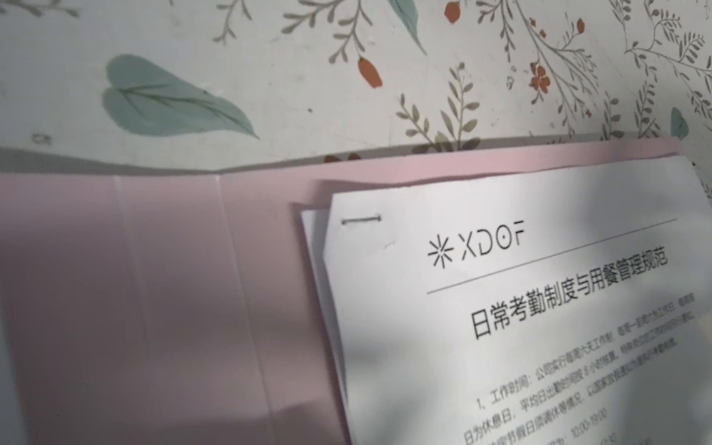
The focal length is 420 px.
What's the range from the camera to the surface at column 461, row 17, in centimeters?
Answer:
Approximately 16.4 centimeters.
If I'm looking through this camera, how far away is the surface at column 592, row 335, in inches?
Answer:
Its depth is about 5.7 inches.
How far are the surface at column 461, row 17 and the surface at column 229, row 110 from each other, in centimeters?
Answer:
Around 9.8 centimeters, point to point.
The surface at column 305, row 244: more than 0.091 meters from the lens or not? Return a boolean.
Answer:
True
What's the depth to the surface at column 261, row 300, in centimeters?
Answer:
Estimated at 10.7 centimeters.
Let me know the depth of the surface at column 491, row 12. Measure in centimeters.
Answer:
Roughly 17.2 centimeters.
